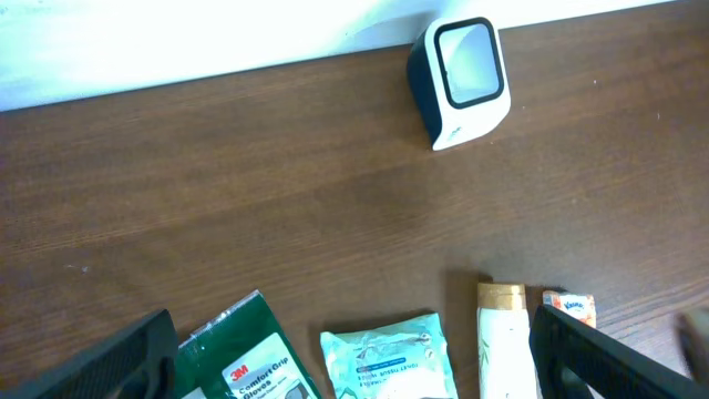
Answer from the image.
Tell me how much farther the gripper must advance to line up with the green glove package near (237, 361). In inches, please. 6.4 inches
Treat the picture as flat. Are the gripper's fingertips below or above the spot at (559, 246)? below
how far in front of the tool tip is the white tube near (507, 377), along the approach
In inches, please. 6.7 inches
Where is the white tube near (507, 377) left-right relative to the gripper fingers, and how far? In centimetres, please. 15.2 centimetres right
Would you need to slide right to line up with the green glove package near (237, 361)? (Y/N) N
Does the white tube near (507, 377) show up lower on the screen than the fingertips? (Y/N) Y
